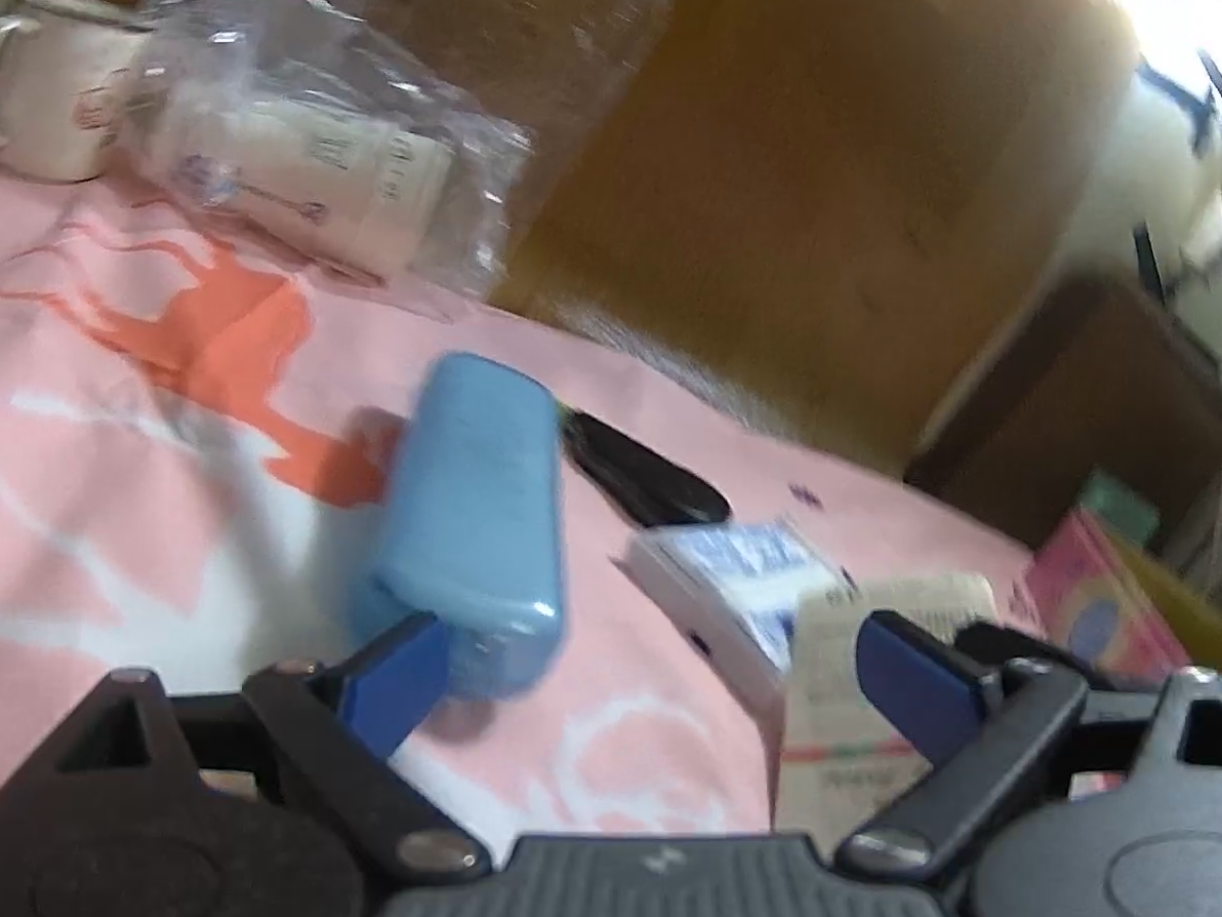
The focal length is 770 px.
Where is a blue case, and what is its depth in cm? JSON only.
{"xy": [476, 500], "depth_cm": 20.0}
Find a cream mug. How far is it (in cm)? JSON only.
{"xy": [55, 84], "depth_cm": 24.8}
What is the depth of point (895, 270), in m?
0.525
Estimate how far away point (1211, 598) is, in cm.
67.9
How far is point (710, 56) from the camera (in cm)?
43.2
